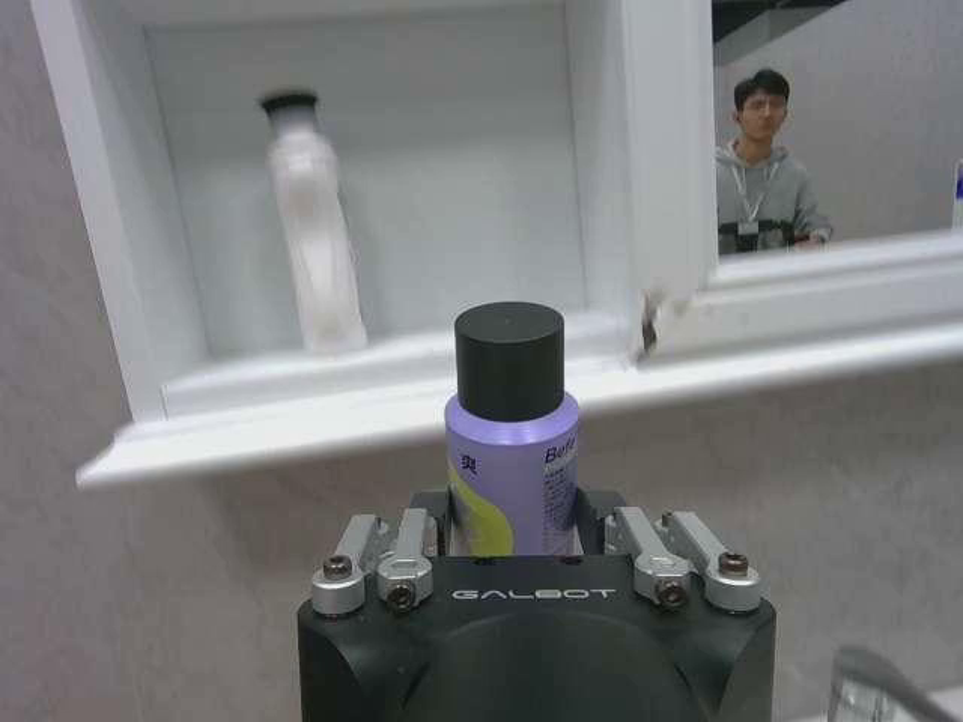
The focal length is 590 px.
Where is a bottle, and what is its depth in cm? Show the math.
Pixel: (303, 158)
Edge pixels: (289, 92), (339, 351)
Size in pixels = √((339 − 289)² + (351 − 92)²) = 264 px
Actual size ≈ 14.8 cm
Depth = focal length × actual size ÷ size in pixels = 590 × 14.8 ÷ 264 = 33.1 cm
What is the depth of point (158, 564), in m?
0.44
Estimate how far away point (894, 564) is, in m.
0.54
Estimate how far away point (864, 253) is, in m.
0.36
